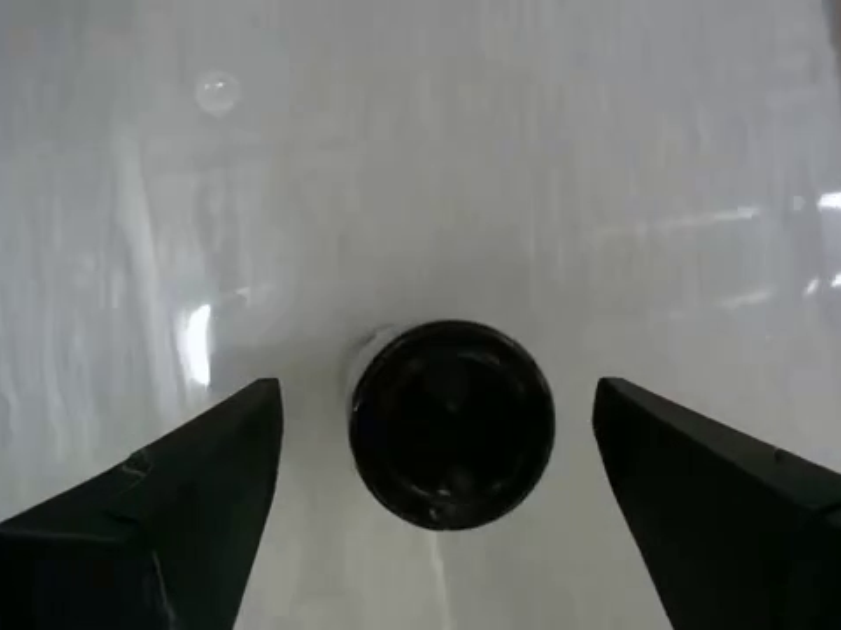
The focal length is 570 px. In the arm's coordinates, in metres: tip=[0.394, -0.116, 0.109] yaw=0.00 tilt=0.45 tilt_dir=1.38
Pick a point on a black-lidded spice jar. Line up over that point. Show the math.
Black-lidded spice jar: pixel (451, 420)
Going straight down, the gripper lands at: (442, 406)
Gap right in the image ~ 0.002 m
Gap up in the image ~ -0.003 m
Image right, in the arm's axes = (cos(yaw), sin(yaw)) = (cos(0.00), sin(0.00)) = (1.000, 0.000)
Image up, in the arm's axes = (-sin(yaw), cos(yaw)) = (0.000, 1.000)
Move = gap right * image right + gap up * image up = 0.002 * (1.000, 0.000) + (-0.003) * (0.000, 1.000) = (0.002, -0.003) m
Goal = tip + move = (0.394, -0.116) + (0.002, -0.003) = (0.396, -0.119) m
Distance to move = sqrt(0.002**2 + (-0.003)**2) = 0.004 m
Lined up before the move (within 0.02 m)? 0.004 < 0.02, so yes
